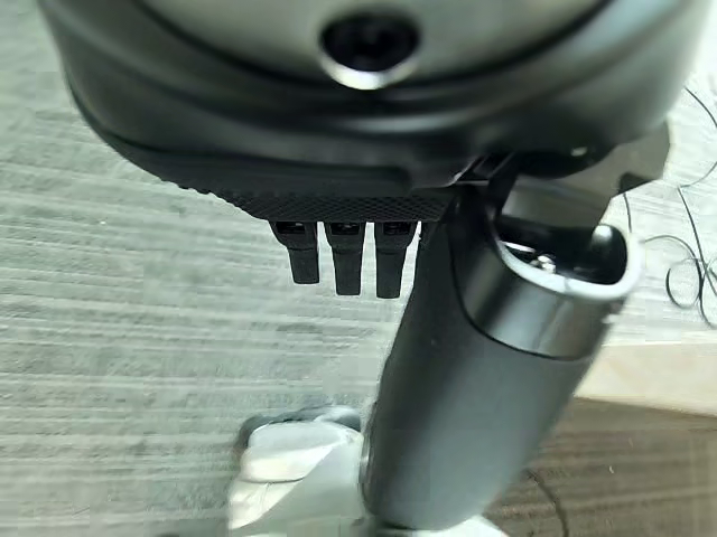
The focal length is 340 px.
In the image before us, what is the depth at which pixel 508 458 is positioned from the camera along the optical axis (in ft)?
0.25

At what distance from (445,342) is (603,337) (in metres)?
0.03

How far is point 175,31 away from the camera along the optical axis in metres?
0.04

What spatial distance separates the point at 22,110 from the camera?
46.8 cm

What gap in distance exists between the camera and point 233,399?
508 millimetres

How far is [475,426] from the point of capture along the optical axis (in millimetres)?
71

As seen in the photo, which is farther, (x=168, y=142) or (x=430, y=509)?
(x=430, y=509)

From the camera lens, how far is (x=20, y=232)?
0.46 meters

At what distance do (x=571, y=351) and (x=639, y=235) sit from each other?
94.7 centimetres

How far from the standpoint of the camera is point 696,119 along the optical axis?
0.92 m

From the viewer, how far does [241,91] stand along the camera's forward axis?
4.5 centimetres

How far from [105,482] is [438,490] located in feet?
1.88

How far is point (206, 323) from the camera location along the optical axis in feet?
1.67

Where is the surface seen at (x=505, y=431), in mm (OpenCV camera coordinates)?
(27, 31, 72)

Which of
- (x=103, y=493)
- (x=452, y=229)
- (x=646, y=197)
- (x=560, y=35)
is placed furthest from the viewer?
(x=646, y=197)

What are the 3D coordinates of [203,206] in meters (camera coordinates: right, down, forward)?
(-0.263, -0.116, 0.526)

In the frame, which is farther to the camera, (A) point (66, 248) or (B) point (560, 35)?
(A) point (66, 248)

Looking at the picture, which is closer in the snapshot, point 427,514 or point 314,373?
point 427,514

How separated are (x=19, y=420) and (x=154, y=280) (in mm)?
237

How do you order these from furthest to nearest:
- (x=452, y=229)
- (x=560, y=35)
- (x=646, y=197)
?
1. (x=646, y=197)
2. (x=452, y=229)
3. (x=560, y=35)

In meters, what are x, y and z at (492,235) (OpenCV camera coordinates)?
(0.020, -0.008, 0.059)

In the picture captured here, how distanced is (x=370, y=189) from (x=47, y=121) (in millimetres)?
652

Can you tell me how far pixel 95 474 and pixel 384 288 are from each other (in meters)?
0.52
